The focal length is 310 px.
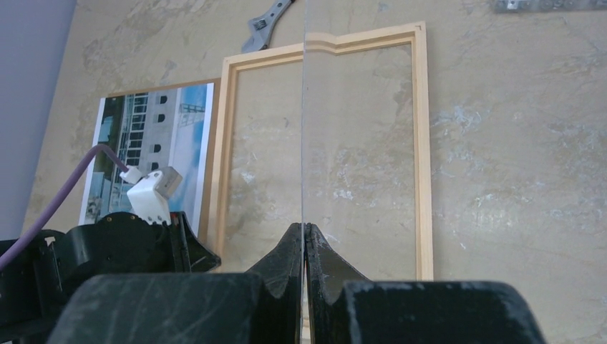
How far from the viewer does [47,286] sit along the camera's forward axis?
0.29 m

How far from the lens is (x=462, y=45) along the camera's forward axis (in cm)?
42.7

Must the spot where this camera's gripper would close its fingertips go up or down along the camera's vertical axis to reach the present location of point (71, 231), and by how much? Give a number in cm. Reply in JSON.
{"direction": "down", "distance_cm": 2.3}

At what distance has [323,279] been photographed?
0.08 metres

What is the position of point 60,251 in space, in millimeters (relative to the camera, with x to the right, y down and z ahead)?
(-228, 69, 282)

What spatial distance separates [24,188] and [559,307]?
3.295 ft

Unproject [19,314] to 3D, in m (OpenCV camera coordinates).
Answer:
(-0.246, 0.117, 0.261)

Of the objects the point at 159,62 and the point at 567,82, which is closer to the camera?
the point at 567,82

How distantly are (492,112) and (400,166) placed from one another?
5.31 inches

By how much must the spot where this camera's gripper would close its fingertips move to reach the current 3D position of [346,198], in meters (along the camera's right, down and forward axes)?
(0.056, 0.006, 0.299)

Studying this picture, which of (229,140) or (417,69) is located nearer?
(417,69)

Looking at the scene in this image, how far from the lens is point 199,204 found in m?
0.53

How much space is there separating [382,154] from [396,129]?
40mm

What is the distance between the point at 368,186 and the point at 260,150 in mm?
187

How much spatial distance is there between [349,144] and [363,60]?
0.13 m

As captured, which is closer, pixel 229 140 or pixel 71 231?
pixel 71 231

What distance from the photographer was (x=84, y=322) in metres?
0.03

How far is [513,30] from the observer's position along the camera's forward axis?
0.41 m

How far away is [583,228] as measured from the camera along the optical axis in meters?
0.35

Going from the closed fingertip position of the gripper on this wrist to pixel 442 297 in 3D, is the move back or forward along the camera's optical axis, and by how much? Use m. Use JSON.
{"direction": "back", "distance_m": 0.116}

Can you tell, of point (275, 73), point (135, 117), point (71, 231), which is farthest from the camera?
point (135, 117)

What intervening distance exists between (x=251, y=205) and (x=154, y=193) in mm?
154

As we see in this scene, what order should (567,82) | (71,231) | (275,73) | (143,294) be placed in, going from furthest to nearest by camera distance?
(275,73), (567,82), (71,231), (143,294)

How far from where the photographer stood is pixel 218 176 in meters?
0.53

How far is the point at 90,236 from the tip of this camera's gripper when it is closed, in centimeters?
23.0

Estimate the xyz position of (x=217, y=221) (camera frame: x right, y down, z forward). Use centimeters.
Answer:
(-15.1, 7.4, 51.4)

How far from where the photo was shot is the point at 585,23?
0.38 metres
